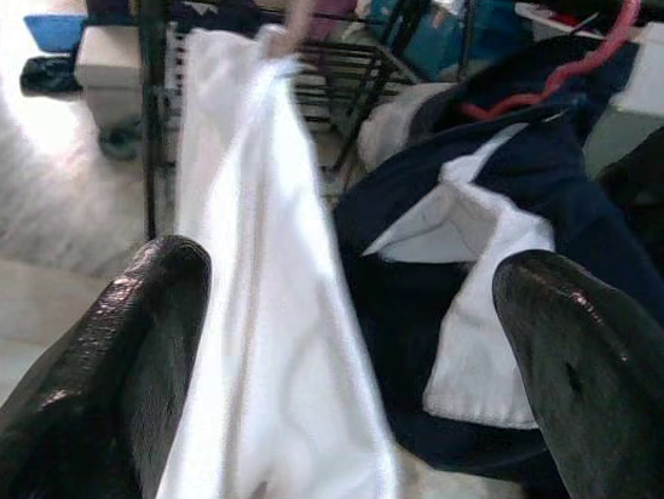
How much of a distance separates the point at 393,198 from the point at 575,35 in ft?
0.494

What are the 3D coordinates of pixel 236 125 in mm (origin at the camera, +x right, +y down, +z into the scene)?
(-53, -69, 271)

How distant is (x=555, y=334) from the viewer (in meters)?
0.080

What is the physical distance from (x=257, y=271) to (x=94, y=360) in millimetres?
209

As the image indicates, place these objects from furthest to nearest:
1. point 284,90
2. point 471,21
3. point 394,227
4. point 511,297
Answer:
point 471,21 → point 394,227 → point 284,90 → point 511,297

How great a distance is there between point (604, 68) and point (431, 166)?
0.114 m

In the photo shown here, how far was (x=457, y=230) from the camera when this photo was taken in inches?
12.92

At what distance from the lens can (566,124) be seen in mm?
291

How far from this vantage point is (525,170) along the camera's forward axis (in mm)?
296

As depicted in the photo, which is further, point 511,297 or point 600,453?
point 511,297

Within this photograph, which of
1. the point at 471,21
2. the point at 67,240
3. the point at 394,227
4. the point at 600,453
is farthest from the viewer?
the point at 67,240

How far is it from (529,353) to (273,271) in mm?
186

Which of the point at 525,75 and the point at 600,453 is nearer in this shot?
the point at 600,453

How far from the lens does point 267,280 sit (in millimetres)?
267

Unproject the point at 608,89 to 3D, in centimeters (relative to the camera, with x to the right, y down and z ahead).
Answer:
(16.3, -9.5, 28.7)

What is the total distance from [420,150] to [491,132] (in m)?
0.049

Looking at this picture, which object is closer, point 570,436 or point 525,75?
point 570,436

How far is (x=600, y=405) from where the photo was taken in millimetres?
69

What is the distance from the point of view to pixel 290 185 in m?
0.248

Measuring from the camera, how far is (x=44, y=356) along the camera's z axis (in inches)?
2.48

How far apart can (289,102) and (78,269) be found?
3.419ft

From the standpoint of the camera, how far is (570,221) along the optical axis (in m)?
0.281

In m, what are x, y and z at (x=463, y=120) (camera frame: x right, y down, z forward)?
(0.093, -0.091, 0.345)
